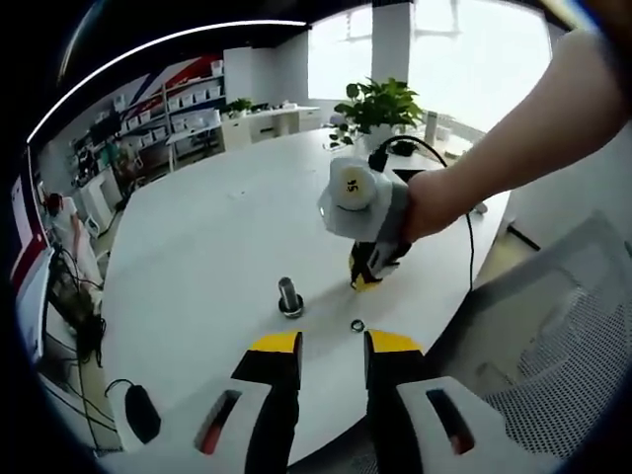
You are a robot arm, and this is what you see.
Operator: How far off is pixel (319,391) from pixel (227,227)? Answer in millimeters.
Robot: roughly 395 mm
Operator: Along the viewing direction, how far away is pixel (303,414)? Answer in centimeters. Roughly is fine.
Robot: It's about 18 cm away.
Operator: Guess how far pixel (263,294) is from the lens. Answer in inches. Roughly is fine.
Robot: Pixel (263,294) sits about 12 in away.
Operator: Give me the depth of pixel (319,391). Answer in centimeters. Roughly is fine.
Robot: Maybe 20 cm.
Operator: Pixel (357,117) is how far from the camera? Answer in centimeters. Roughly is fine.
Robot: Around 84 cm.
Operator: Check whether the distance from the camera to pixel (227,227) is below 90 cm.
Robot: Yes.
